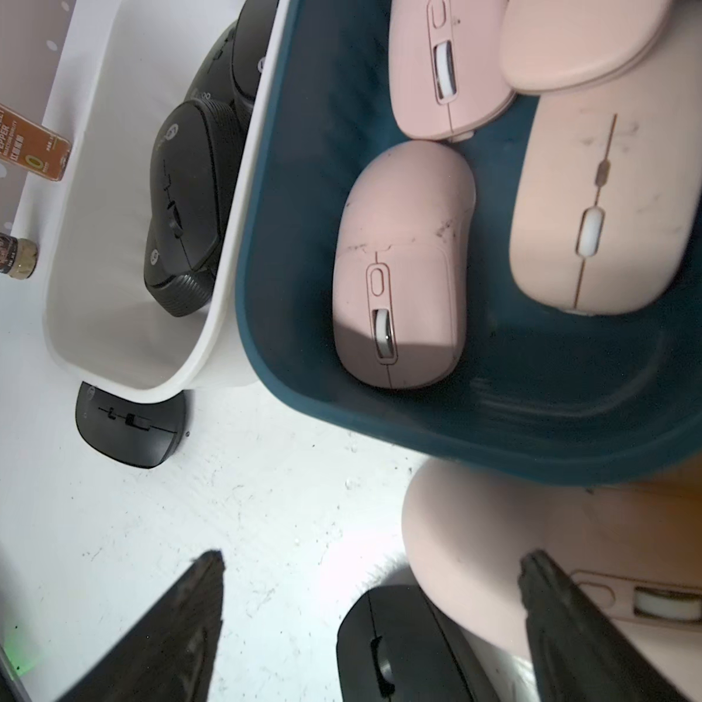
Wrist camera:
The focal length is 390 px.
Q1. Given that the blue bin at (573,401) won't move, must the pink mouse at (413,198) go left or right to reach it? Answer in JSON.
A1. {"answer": "right"}

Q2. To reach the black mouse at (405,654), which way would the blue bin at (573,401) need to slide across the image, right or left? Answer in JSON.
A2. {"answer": "left"}

